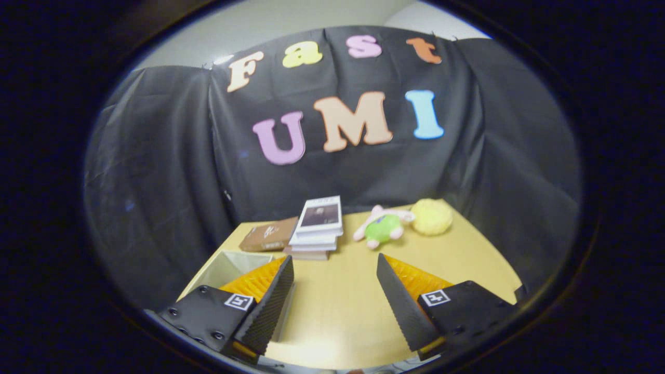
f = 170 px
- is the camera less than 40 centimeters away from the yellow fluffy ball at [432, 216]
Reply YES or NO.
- NO
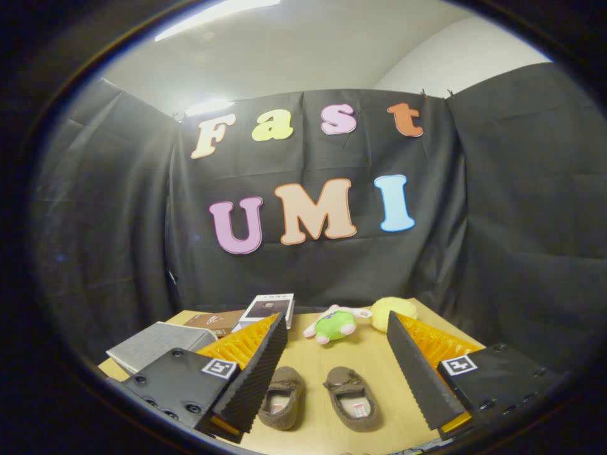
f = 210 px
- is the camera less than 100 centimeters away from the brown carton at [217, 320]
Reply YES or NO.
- YES
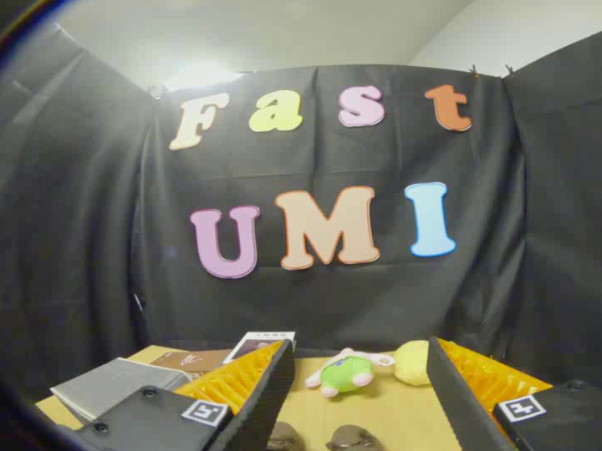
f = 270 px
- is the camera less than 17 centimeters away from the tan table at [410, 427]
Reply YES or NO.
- NO
